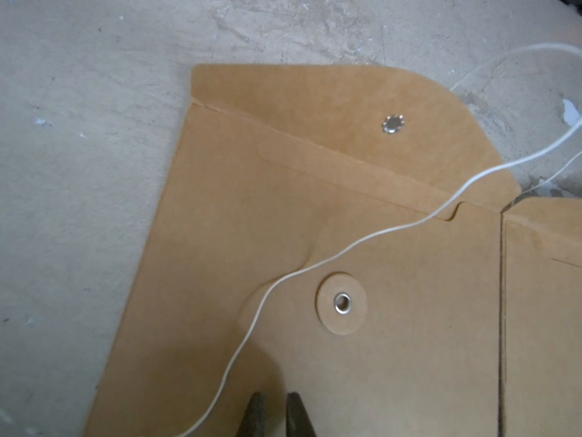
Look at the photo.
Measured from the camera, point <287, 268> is 11.3 centimetres away.
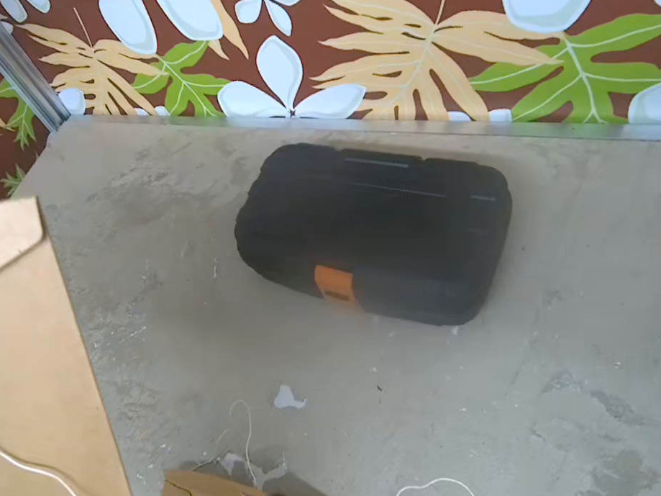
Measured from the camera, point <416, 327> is 47.5 centimetres away.
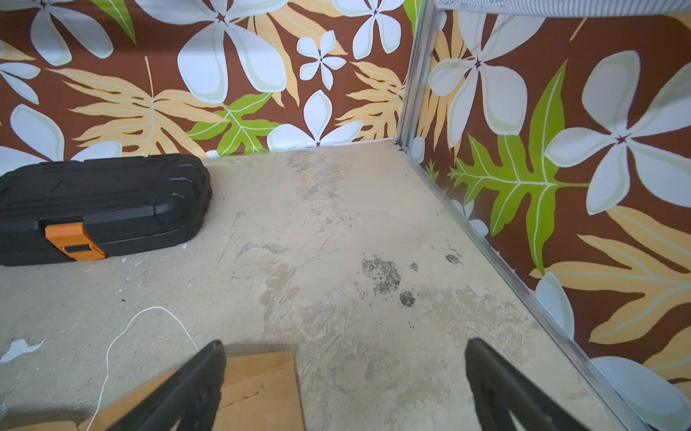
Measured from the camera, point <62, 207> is 28.8 centimetres away.
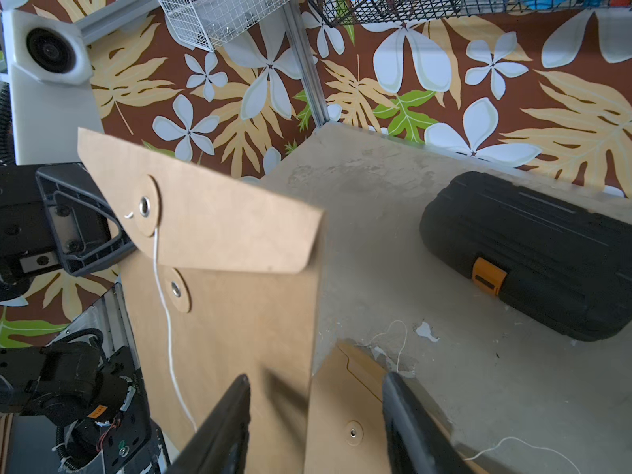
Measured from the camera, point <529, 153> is 48.9 centimetres away.
